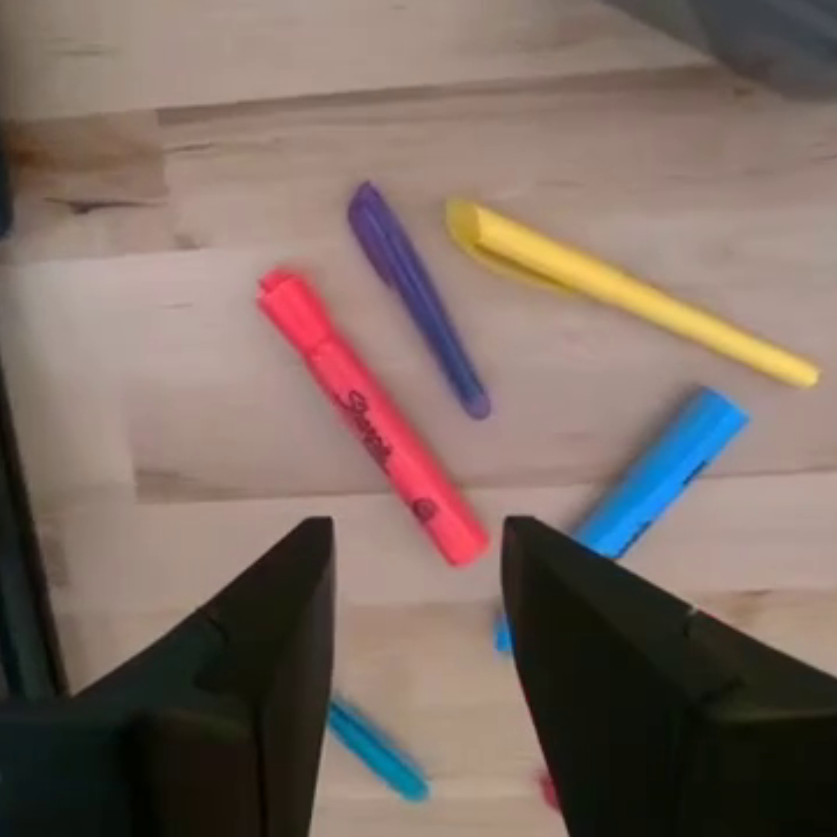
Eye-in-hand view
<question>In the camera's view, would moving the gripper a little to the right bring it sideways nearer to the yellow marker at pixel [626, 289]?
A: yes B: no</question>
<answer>A</answer>
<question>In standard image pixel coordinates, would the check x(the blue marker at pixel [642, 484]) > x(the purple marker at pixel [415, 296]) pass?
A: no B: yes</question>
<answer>B</answer>
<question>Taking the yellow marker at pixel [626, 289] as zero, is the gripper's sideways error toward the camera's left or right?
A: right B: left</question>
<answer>B</answer>
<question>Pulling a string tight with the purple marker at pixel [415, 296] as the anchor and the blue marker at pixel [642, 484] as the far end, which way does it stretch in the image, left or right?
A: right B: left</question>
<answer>A</answer>
